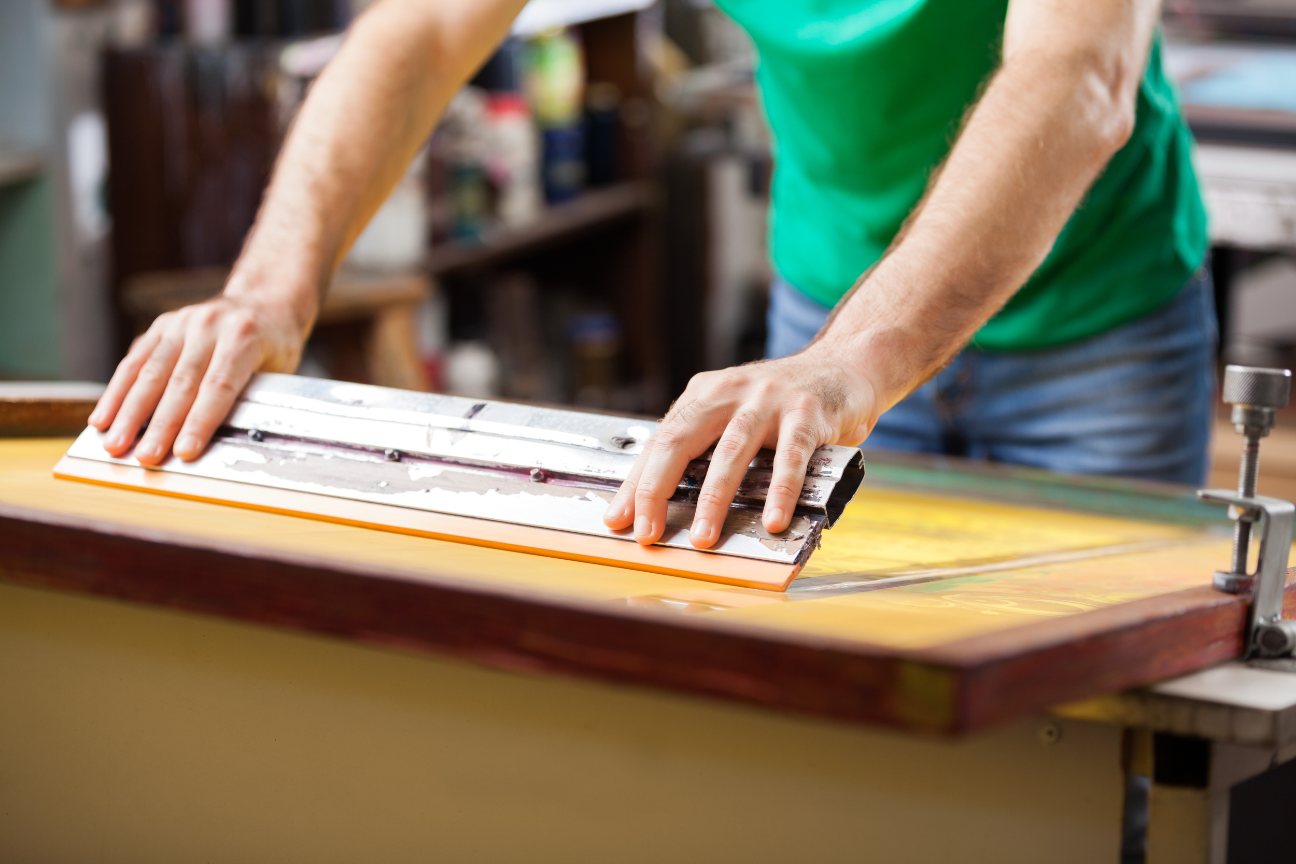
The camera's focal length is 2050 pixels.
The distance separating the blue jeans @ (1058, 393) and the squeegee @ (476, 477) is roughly 0.65 meters.
